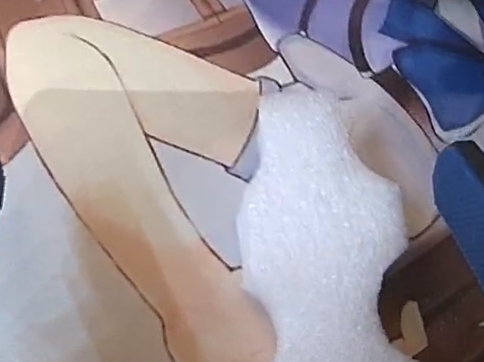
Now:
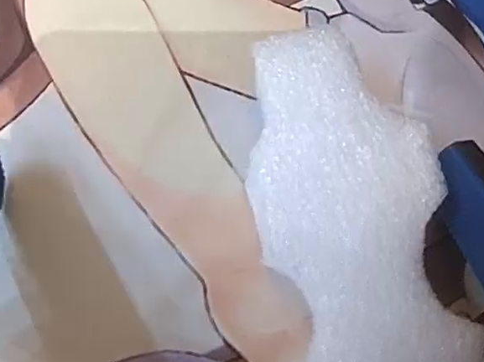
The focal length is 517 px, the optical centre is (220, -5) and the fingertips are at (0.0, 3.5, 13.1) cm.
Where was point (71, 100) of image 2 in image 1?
[47, 156]
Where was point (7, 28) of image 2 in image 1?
out of view
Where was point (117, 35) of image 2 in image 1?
[91, 93]
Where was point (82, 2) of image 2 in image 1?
[58, 67]
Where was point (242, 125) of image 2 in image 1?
[200, 183]
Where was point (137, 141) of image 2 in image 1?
[106, 193]
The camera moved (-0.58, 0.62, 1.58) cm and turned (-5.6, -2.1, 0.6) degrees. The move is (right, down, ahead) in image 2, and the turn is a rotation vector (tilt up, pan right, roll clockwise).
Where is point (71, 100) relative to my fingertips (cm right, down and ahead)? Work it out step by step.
In image 1: (47, 156)
Lens distortion: too large to triangulate
Depth by eye ≈ 13.0 cm
Right of the camera ≈ -3.9 cm
Down from the camera ≈ 2.8 cm
Offset = (right, down, depth) − fingertips = (-3.9, 2.8, 13.0) − (0.0, 3.5, 13.1) = (-3.9, -0.7, -0.1) cm
Would closing now pinch that exact spot? maybe
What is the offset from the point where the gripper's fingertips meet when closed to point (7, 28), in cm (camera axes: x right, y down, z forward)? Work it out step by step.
In image 1: out of view, so can't triangulate
Depth by eye ≈ 14.4 cm
Right of the camera ≈ -6.3 cm
Down from the camera ≈ 1.0 cm
Offset = (right, down, depth) − fingertips = (-6.3, 1.0, 14.4) − (0.0, 3.5, 13.1) = (-6.3, -2.5, 1.3) cm
Would closing now pinch that exact spot? no
